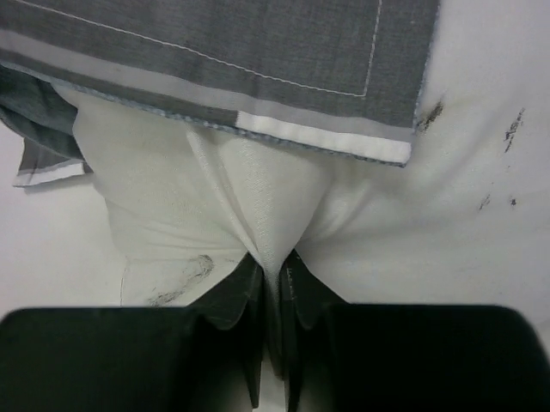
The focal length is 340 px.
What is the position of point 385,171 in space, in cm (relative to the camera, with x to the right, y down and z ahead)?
(5.0, -1.5, 14.8)

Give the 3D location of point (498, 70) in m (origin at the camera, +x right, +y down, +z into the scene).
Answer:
(0.100, -0.059, 0.147)

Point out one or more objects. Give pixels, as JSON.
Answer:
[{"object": "white pillow", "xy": [257, 196]}, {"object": "white table", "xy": [481, 215]}, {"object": "charcoal pillowcase", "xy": [223, 44]}]

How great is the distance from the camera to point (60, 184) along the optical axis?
13.13 inches

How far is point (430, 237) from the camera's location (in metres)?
0.154

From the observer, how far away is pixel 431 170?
0.485 ft

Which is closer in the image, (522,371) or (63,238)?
(522,371)

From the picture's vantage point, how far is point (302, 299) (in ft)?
0.279

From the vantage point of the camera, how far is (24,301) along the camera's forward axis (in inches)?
12.86

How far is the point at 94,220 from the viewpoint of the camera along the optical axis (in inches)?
12.65

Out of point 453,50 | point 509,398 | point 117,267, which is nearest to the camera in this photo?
point 509,398

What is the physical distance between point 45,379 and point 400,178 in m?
0.143

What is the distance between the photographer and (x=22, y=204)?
1.115ft

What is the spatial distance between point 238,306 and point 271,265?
0.133 ft

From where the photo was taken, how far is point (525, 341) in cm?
3.1

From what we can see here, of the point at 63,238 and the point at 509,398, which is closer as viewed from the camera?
the point at 509,398

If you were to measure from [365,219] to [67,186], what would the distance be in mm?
304

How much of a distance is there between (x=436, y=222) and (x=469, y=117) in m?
0.049
